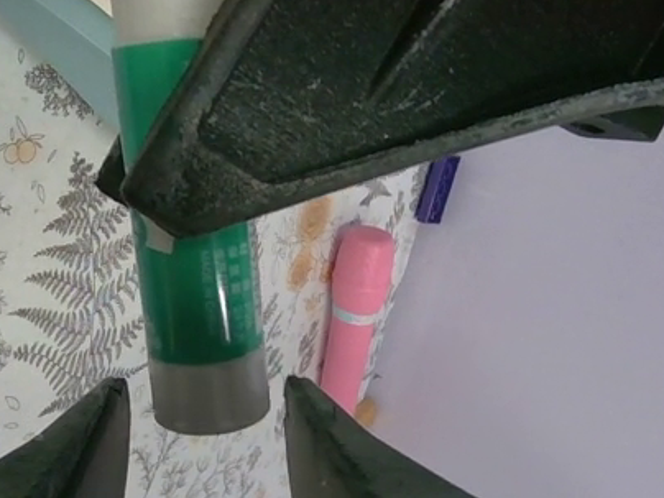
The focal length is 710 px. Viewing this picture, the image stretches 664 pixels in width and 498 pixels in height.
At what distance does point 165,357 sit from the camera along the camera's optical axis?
0.108 meters

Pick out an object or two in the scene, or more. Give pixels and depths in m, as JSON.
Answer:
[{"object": "green glue stick", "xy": [196, 303], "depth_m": 0.105}]

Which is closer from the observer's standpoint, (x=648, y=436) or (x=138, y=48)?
(x=138, y=48)

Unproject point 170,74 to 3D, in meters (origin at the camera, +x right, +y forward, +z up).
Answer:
(-0.023, 0.098, 0.024)

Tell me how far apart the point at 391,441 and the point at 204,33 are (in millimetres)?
644

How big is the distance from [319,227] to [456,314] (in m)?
0.199

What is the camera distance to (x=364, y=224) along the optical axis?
590 mm

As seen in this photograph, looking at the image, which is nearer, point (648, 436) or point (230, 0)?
point (230, 0)

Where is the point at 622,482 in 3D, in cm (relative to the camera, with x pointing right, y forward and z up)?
(22.7, 59.7, -18.7)

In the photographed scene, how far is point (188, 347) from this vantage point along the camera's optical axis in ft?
0.348

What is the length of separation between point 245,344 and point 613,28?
7.3cm

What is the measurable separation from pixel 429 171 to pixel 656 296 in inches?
8.01

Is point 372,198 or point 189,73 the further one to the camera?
point 372,198

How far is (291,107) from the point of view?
9.7cm

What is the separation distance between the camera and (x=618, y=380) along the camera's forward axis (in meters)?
0.602

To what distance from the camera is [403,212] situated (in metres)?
0.641

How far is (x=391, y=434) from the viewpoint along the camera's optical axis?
70.1cm

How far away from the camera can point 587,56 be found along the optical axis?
11.6cm
